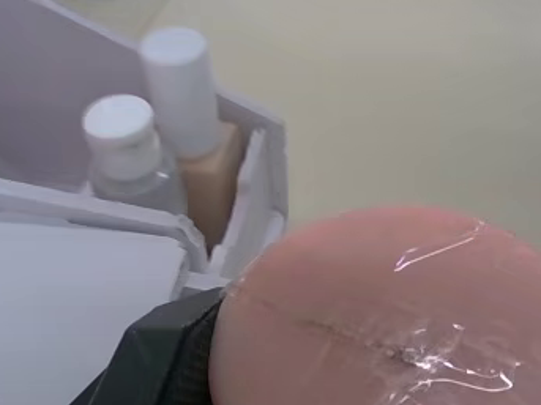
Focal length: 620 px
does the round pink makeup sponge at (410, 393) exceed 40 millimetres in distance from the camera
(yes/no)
yes
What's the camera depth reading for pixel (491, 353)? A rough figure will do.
approx. 79 millimetres
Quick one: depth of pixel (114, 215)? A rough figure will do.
approx. 171 millimetres
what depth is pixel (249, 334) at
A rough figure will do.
approx. 85 millimetres
